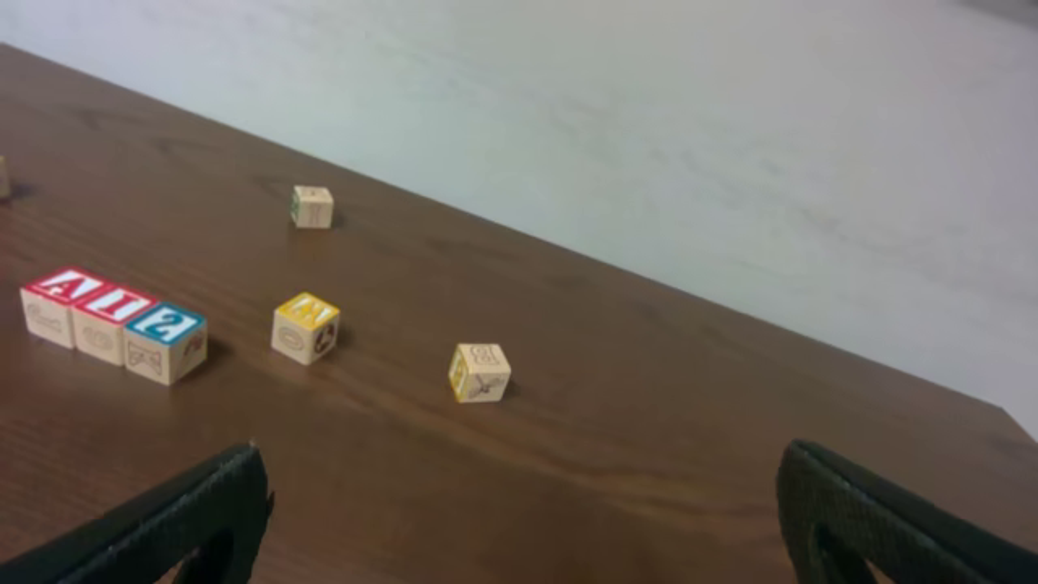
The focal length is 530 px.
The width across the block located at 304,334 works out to 43 mm.
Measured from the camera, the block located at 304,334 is 331 mm away.
